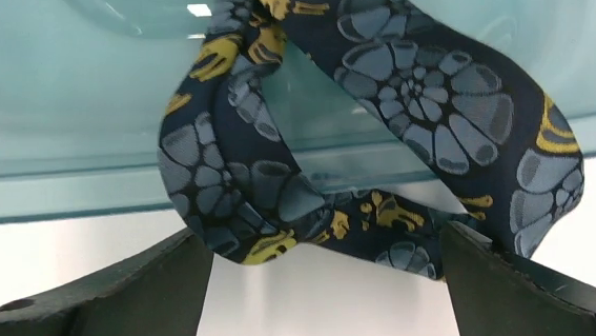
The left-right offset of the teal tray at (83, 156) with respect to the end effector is 11.2 cm to the left.
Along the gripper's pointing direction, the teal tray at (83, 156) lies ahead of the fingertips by 4.6 cm.
